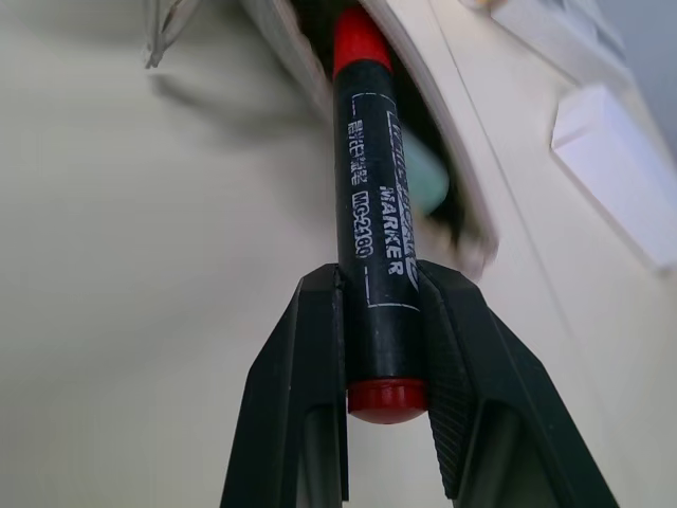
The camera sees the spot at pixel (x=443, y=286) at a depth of 0.08 metres.
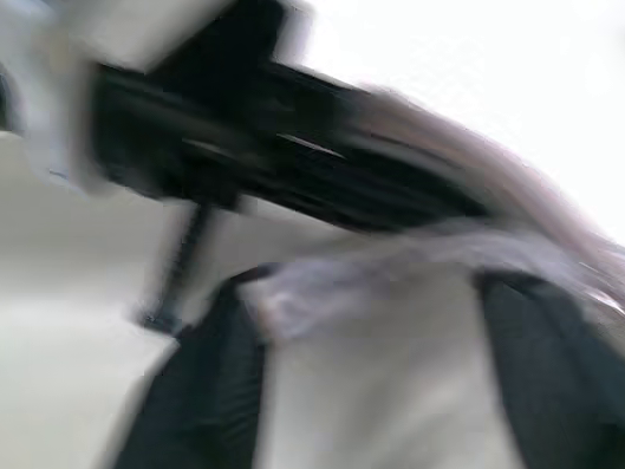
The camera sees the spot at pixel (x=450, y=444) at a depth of 0.15 metres.
